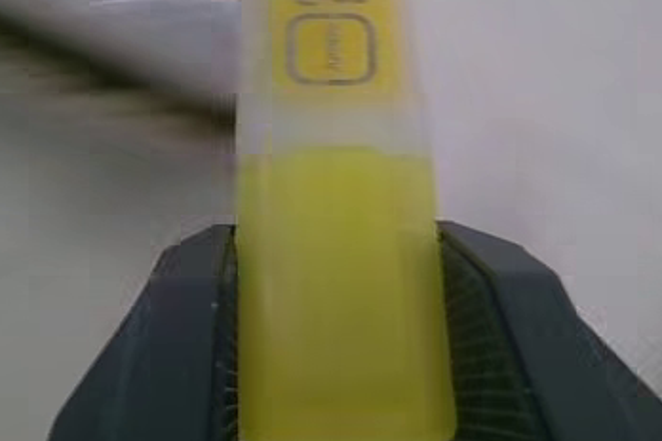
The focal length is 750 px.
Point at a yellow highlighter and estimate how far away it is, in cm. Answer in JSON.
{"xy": [341, 316], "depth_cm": 8.6}
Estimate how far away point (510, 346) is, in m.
0.068
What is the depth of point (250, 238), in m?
0.092
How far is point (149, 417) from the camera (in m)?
0.063
